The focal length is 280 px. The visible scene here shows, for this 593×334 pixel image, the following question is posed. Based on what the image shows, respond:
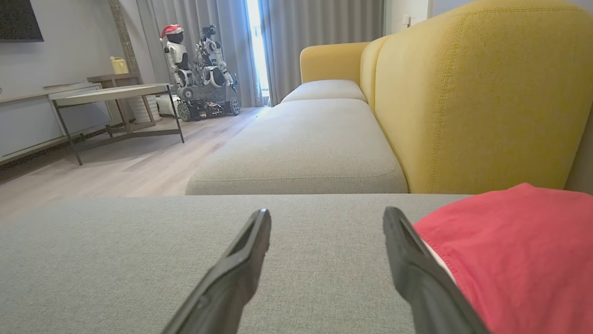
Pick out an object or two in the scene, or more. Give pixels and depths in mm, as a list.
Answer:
- garment [544, 263]: 186 mm

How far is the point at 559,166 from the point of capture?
19.84 inches

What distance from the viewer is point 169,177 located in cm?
173.0

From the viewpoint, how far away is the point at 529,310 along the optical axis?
169mm

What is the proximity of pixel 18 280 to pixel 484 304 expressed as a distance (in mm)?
495

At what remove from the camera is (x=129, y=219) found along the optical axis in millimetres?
456

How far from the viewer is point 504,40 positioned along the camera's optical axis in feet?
1.511

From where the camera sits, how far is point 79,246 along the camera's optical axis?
0.393 m

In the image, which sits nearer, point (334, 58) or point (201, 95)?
point (334, 58)

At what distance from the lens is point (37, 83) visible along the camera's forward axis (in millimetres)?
2377

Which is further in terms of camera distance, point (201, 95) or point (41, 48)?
point (201, 95)

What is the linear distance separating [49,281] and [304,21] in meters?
3.758

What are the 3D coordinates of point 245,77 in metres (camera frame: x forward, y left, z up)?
(3.857, 0.659, 1.154)

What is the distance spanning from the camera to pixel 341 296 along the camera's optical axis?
0.251 m

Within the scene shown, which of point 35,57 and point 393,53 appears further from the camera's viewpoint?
point 35,57

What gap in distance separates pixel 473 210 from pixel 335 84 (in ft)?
7.358

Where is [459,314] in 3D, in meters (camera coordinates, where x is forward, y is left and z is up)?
(0.059, -0.038, -0.034)

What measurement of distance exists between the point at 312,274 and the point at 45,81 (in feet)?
10.086
